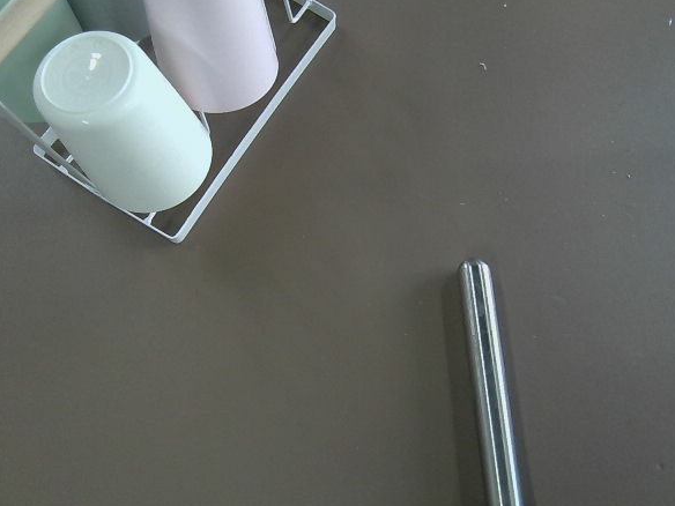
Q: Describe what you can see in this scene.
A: A white wire rack in the upper left holds pastel cups, including a pale mint one and a pale pink one turned upside down. A shiny metal rod with a rounded end lies on the lower right, running off the bottom edge. The rest of the dark surface is mostly bare, with a few tiny specks on it.
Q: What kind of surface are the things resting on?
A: A plain, dark brownish-grey flat surface
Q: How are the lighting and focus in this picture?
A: The lighting is soft and somewhat dim, and the picture is reasonably in focus with a little graininess.
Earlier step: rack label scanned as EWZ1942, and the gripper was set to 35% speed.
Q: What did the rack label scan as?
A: The rack label scanned as EWZ1942.
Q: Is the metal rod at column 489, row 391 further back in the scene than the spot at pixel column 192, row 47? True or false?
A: True
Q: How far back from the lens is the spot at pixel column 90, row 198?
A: 16.3 inches
